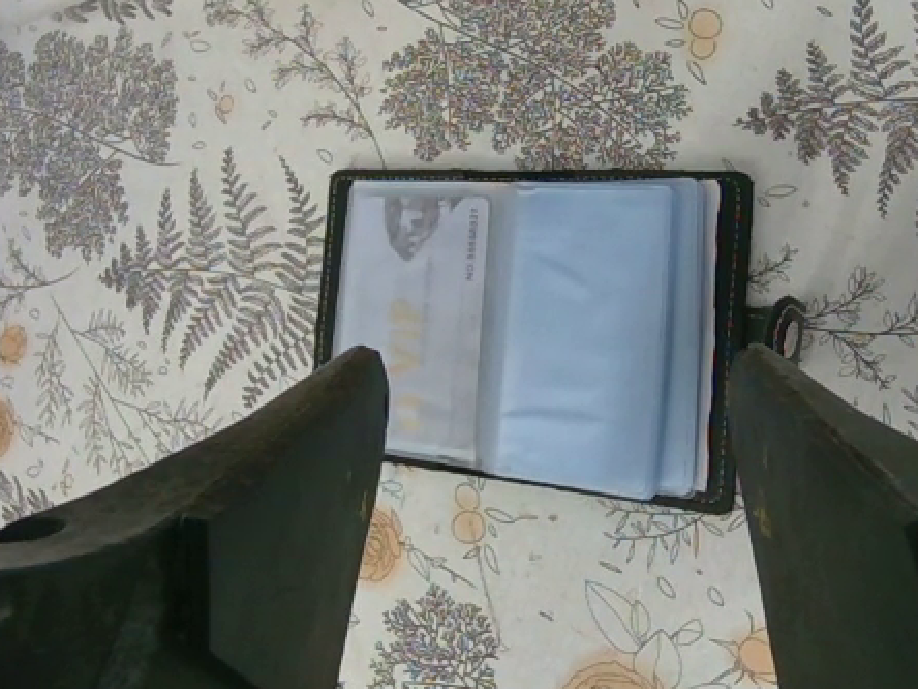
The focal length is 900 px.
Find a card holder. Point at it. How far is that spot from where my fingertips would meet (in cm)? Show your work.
Where the fingertips would meet: at (555, 364), depth ≈ 14.9 cm
Card holder: at (592, 228), depth ≈ 28.6 cm
Ahead = object depth - fingertip depth = 28.6 - 14.9 = 13.7 cm
Right of the fingertips ≈ 1.1 cm
Down from the fingertips ≈ -2.6 cm
Total distance = sqrt(ahead^2 + right^2 + down^2) = sqrt(13.7^2 + 1.1^2 + (-2.6)^2) = 14.0 cm
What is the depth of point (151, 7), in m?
0.395
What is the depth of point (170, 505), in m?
0.081
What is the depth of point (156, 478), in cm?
9.0
